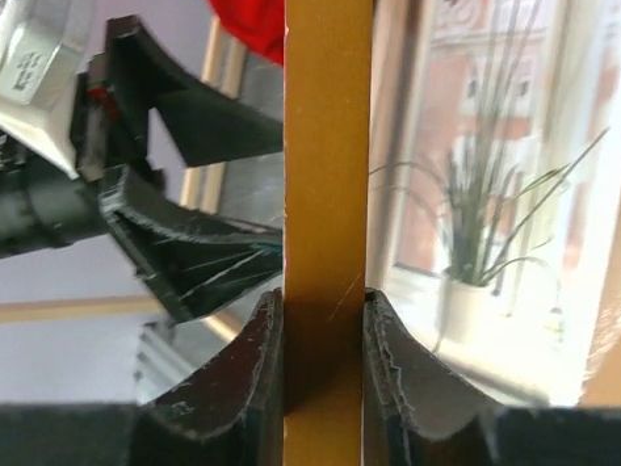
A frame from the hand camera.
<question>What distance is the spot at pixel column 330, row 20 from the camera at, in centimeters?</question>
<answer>12.2 centimeters</answer>
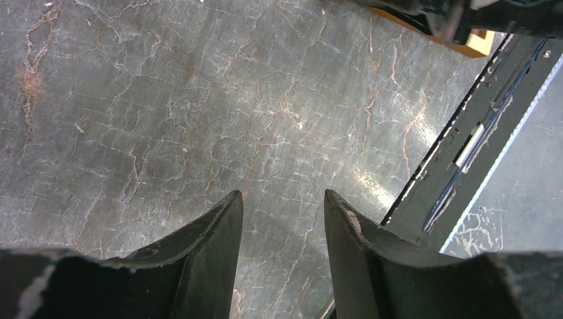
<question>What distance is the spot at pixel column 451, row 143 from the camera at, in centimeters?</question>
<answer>37.1 centimeters</answer>
